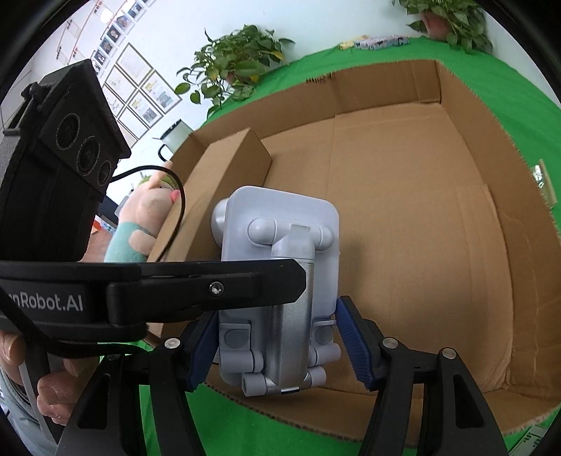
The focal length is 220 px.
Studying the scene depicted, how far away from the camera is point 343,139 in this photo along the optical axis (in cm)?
26.9

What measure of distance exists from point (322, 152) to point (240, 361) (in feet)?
0.878

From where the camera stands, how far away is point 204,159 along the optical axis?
289mm

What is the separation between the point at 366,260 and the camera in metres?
0.174

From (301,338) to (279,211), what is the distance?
68 mm

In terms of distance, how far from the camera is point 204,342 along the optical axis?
0.275 ft

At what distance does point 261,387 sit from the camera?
0.097 meters

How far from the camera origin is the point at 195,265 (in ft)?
0.245

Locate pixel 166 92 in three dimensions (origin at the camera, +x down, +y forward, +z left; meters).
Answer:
(-1.089, 1.104, 0.826)

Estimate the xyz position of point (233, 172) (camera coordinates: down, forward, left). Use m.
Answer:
(-0.086, 0.245, 0.058)

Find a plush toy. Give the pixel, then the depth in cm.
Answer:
(144, 225), 23.9 cm

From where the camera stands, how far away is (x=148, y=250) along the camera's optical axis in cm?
23.1

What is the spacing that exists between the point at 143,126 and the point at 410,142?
81.29 inches

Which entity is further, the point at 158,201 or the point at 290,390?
the point at 158,201

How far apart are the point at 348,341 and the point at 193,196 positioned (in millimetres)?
227

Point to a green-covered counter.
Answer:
(519, 91)

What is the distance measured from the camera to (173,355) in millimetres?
69

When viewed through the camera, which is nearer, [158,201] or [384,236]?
[384,236]

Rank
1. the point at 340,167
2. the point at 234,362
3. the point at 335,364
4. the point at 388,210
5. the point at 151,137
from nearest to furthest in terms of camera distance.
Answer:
the point at 234,362 → the point at 335,364 → the point at 388,210 → the point at 340,167 → the point at 151,137
